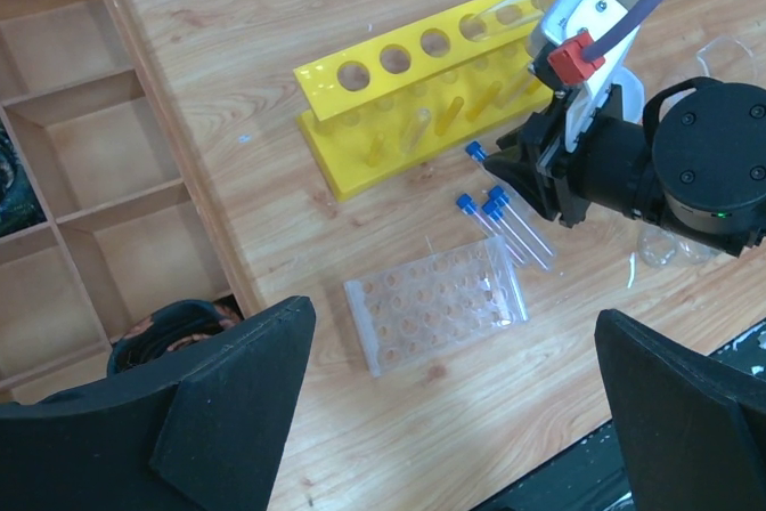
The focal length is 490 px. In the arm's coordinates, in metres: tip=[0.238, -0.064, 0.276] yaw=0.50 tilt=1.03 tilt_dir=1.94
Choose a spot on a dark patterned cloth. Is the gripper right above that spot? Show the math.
Dark patterned cloth: at (0, 205)
Spot straight below the gripper: (382, 317)
Error right in the image ~ -0.241 m
Error up in the image ~ 0.060 m
Image right, in the arm's axes = (cos(yaw), sin(yaw)) = (cos(0.50), sin(0.50)) = (0.878, 0.479)
Image up, in the arm's axes = (-sin(yaw), cos(yaw)) = (-0.479, 0.878)
Move = error right * image right + error up * image up = -0.241 * (0.878, 0.479) + 0.060 * (-0.479, 0.878) = (-0.240, -0.063) m
New position = tip + move = (0.238, -0.064) + (-0.240, -0.063) = (-0.002, -0.127) m
Length of the move = sqrt((-0.240)**2 + (-0.063)**2) = 0.248 m
Lined up (within 0.02 m)? 0.248 >= 0.02, so no
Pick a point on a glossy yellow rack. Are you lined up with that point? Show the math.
Glossy yellow rack: at (369, 126)
Spot straight below the gripper: (382, 317)
Error right in the image ~ -0.018 m
Error up in the image ~ 0.155 m
Image right, in the arm's axes = (cos(yaw), sin(yaw)) = (cos(0.50), sin(0.50)) = (0.878, 0.479)
Image up, in the arm's axes = (-sin(yaw), cos(yaw)) = (-0.479, 0.878)
Move = error right * image right + error up * image up = -0.018 * (0.878, 0.479) + 0.155 * (-0.479, 0.878) = (-0.090, 0.127) m
New position = tip + move = (0.238, -0.064) + (-0.090, 0.127) = (0.148, 0.063) m
Length of the move = sqrt((-0.090)**2 + 0.127**2) = 0.156 m
Lined up (within 0.02 m)? 0.156 >= 0.02, so no
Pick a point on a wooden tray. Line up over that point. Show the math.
Wooden tray: at (41, 290)
Spot straight below the gripper: (382, 317)
Error right in the image ~ -0.242 m
Error up in the image ~ 0.011 m
Image right, in the arm's axes = (cos(yaw), sin(yaw)) = (cos(0.50), sin(0.50)) = (0.878, 0.479)
Image up, in the arm's axes = (-sin(yaw), cos(yaw)) = (-0.479, 0.878)
Move = error right * image right + error up * image up = -0.242 * (0.878, 0.479) + 0.011 * (-0.479, 0.878) = (-0.218, -0.106) m
New position = tip + move = (0.238, -0.064) + (-0.218, -0.106) = (0.020, -0.170) m
Length of the move = sqrt((-0.218)**2 + (-0.106)**2) = 0.242 m
Lined up to begin with (within 0.02 m)? 0.242 >= 0.02, so no
